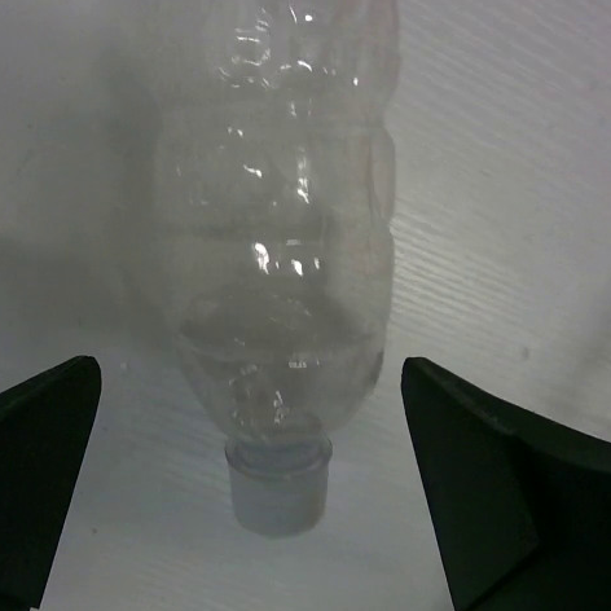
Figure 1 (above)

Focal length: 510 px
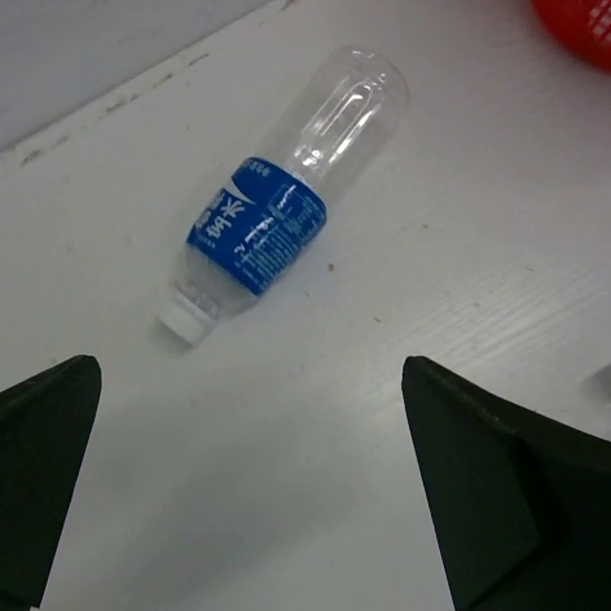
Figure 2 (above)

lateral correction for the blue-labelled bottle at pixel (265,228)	right 0.4 cm
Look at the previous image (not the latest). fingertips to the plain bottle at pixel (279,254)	4.4 cm
